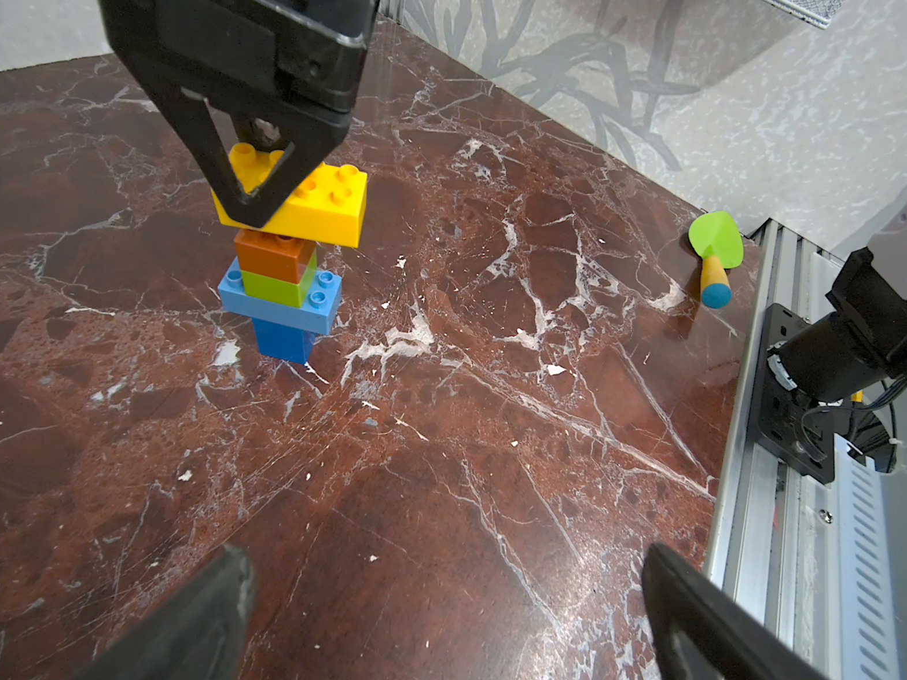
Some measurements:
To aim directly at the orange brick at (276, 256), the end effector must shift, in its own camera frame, up.
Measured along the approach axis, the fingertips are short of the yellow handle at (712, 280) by 0.32 metres.
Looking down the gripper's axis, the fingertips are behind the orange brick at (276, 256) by 0.14 metres.
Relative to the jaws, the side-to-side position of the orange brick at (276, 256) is 0.09 metres to the left.
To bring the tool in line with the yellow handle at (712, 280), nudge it right.
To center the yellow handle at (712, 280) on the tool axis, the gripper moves 0.27 metres to the right and 0.04 metres down.
